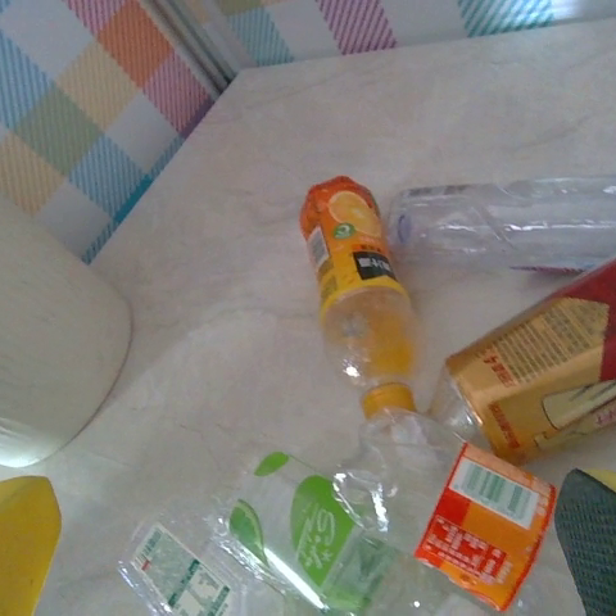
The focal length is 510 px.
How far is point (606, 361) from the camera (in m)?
0.223
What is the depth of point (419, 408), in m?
0.324
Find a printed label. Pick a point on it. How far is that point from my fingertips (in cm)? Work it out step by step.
Where the fingertips would meet: pixel (307, 499), depth ≈ 9.3 cm
Printed label: pixel (489, 522), depth ≈ 20.2 cm
Ahead = object depth − fingertip depth = 20.2 − 9.3 = 10.9 cm
Right of the fingertips ≈ 7.5 cm
Down from the fingertips ≈ 5.1 cm
Distance = √(ahead² + right² + down²) = √(10.9² + 7.5² + 5.1²) = 14.2 cm
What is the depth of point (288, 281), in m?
0.455
